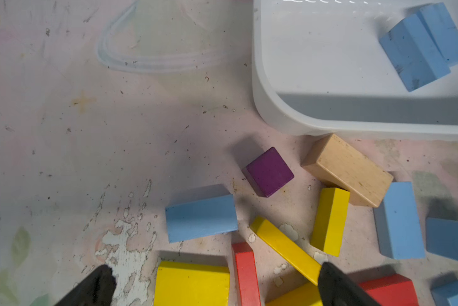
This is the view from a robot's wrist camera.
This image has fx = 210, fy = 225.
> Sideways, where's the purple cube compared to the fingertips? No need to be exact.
4 cm right, roughly.
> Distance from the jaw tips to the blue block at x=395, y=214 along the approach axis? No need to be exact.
8 cm more.
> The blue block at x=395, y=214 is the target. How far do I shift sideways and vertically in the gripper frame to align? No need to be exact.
Move 16 cm right and 5 cm down.
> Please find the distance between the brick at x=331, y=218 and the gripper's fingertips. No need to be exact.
12 cm, roughly.
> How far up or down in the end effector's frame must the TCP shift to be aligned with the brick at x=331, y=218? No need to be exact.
It's 4 cm down in the gripper's frame.
